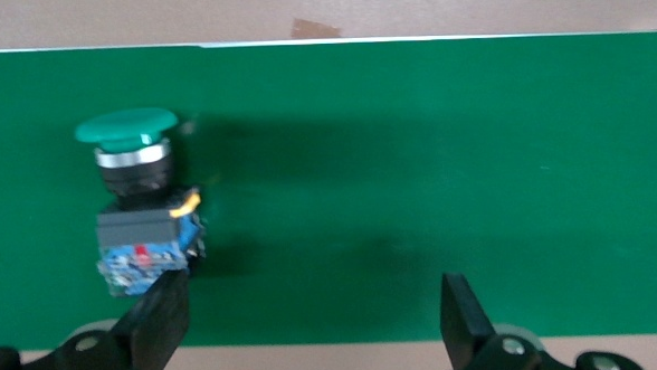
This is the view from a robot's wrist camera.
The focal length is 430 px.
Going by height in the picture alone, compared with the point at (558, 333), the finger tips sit higher.
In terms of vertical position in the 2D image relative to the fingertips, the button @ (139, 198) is further up.
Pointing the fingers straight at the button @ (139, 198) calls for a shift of 3 in to the left and 1 in up.
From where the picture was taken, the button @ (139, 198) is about 7 in away.
